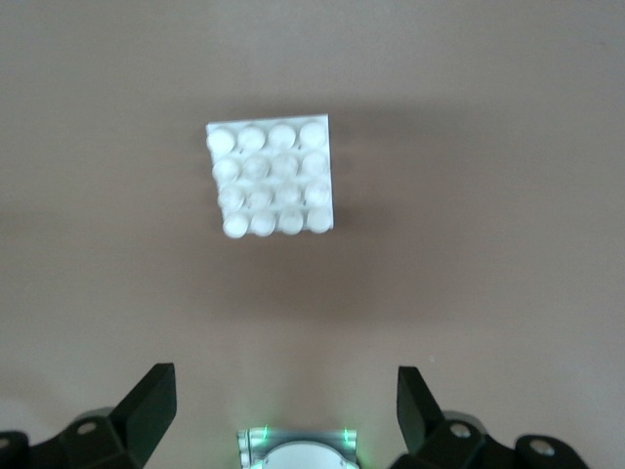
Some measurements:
Is distance camera to the spot at pixel (x=233, y=191) smaller than 0.5 metres? Answer yes or no. yes
At what distance from the camera does the spot at pixel (x=492, y=405) appear? Estimated at 0.579 metres.
Find out if the spot at pixel (x=300, y=325) is farther than 1 metre from the camera
Answer yes or no. no
Check whether the distance from the camera to the spot at pixel (x=505, y=278) is below 0.8 metres. Answer yes or no. yes
What's the distance to the spot at pixel (x=379, y=274) from the camera position? Estimated at 0.480 metres.
what depth is the spot at pixel (x=101, y=279) at Somewhere near 0.491 metres.
Tell me the distance between the spot at pixel (x=379, y=274) and the spot at pixel (x=513, y=212). They're about 0.173 metres apart.
What depth would a depth sensor at the camera report for the spot at pixel (x=513, y=212)? Maybe 0.440 metres.
